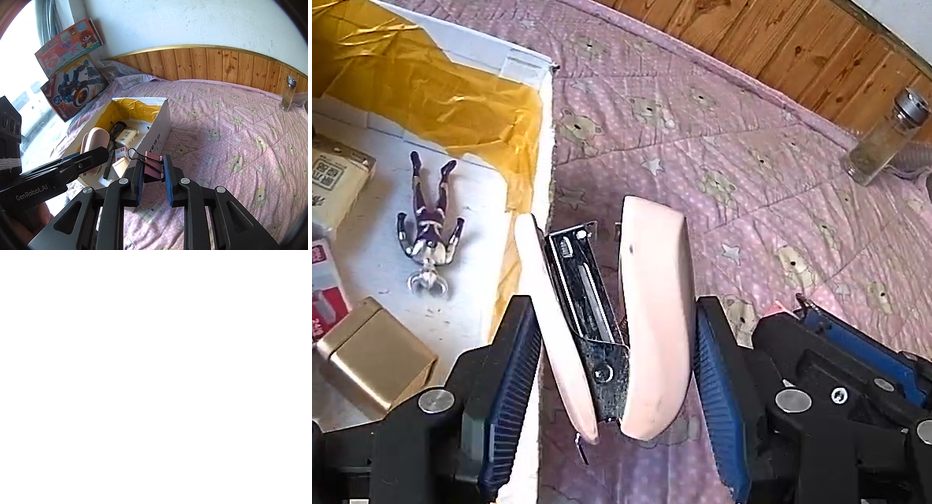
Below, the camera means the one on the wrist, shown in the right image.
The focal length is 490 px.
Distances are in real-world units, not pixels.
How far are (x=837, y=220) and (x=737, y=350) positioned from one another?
2.001 feet

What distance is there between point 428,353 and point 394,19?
8.83 inches

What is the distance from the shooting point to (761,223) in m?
0.54

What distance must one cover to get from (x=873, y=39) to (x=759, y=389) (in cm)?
82.2

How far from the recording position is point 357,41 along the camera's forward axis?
0.953 feet

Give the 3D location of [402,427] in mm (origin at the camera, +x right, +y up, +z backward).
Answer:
(-37, -31, -74)

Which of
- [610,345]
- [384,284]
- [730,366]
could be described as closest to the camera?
[730,366]

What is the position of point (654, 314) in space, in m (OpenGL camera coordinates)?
(0.007, -0.014, -0.107)

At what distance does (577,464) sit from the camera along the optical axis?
288mm

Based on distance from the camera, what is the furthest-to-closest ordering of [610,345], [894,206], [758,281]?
[894,206] → [758,281] → [610,345]

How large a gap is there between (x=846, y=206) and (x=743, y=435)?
691 mm

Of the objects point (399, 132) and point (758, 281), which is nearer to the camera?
point (399, 132)

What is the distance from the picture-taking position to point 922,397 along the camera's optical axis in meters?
0.14

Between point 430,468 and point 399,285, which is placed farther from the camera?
point 399,285

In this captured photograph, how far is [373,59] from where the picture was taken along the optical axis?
0.30 m

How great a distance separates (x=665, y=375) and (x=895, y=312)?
58.5 cm

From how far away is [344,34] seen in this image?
283 mm

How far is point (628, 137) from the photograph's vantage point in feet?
1.71

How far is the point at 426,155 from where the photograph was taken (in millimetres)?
365

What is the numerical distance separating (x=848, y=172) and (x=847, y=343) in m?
0.71

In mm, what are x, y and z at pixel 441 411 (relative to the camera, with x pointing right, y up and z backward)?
(-32, -29, -80)

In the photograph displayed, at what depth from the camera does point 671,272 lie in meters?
0.11
